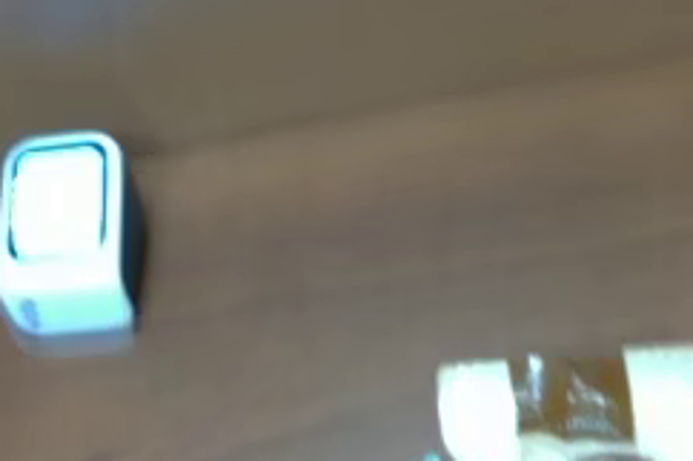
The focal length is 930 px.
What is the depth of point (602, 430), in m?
0.52
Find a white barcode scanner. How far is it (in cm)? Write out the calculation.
Pixel: (73, 227)
Edges: (70, 133), (70, 339)
Size in pixels = 339 − 133 = 206 px
Actual size ≈ 14.8 cm
Depth = focal length × actual size / size in pixels = 930 × 14.8 / 206 = 66.8 cm
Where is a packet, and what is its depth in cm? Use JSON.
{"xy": [582, 436], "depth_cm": 52.4}
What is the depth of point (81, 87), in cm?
72.7
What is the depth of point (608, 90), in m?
0.74
